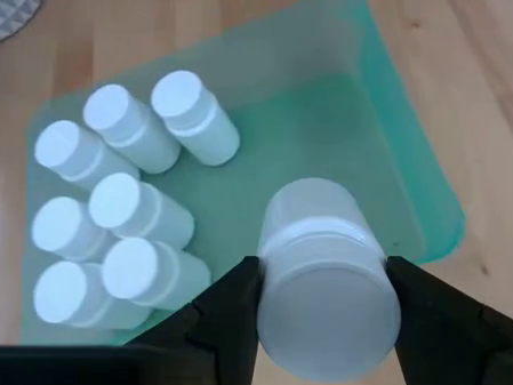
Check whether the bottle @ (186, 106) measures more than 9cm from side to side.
no
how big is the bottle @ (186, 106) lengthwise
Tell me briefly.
7.7cm or so.
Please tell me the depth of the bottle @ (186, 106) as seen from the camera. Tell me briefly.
Looks like 23.6cm.
